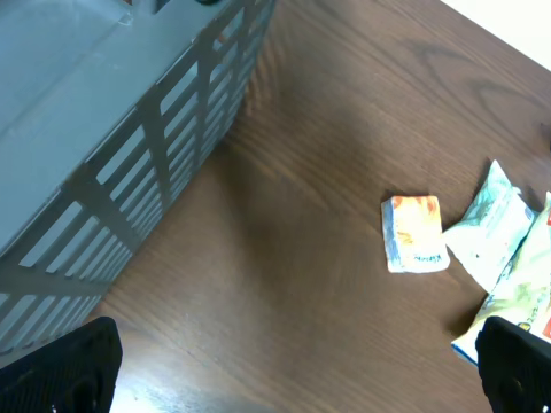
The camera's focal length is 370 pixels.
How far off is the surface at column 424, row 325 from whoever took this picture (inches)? 14.2 in
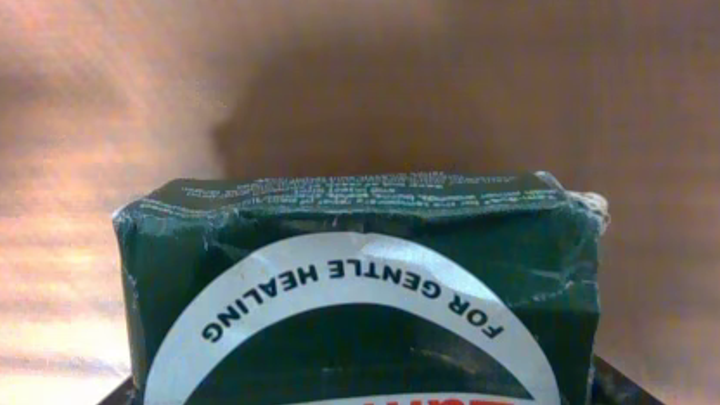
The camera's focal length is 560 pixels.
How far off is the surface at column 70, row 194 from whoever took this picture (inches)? 4.4 in
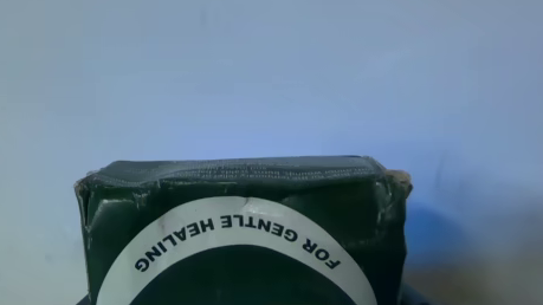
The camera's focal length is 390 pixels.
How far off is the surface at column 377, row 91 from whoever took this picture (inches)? 5.7 in
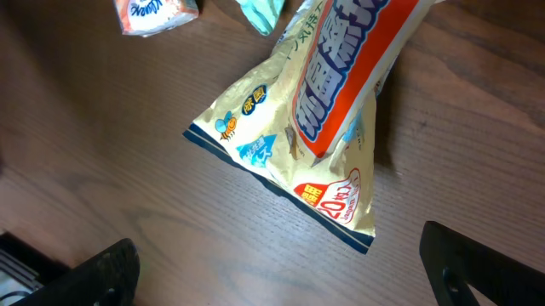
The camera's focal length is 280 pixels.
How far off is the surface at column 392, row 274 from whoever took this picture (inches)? 8.3 in
